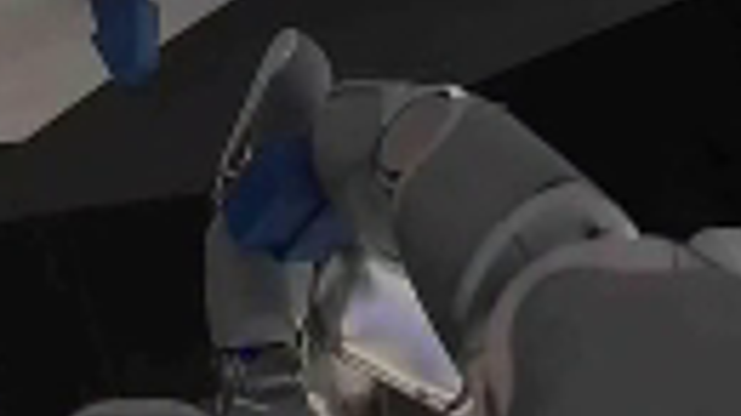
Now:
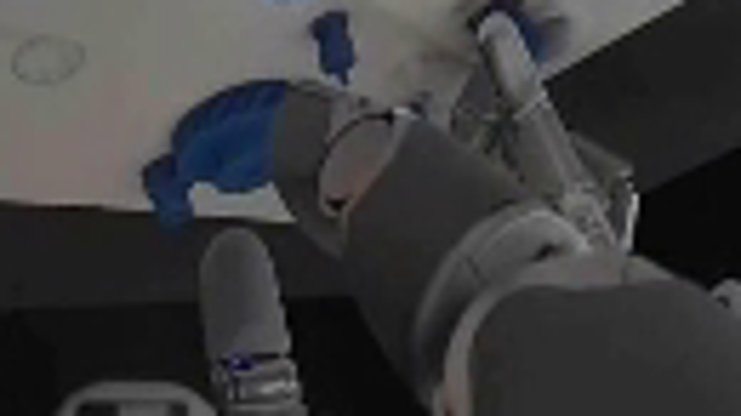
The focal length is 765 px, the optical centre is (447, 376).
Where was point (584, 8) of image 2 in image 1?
out of view
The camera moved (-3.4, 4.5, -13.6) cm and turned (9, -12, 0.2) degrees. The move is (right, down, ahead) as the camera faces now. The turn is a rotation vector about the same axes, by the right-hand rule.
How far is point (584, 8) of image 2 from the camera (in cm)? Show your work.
Match in image 1: out of view, so can't triangulate
Estimated depth ≈ 32.1 cm
